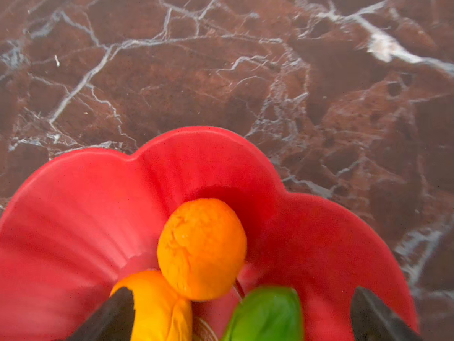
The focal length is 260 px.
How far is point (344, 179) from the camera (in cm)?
17.6
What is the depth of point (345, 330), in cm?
12.7
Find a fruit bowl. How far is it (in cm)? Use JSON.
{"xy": [85, 216], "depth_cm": 15.8}
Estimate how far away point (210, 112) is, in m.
0.203
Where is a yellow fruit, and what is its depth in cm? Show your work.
Location: (201, 245)
Opposite edges: (163, 229), (241, 267)
Size in the image = √((241 − 163)² + (267 − 229)²) = 87 px
True size ≈ 4.5 cm
Distance from the camera = focal length × true size ÷ size in the image = 260 × 4.5 ÷ 87 = 13.4 cm
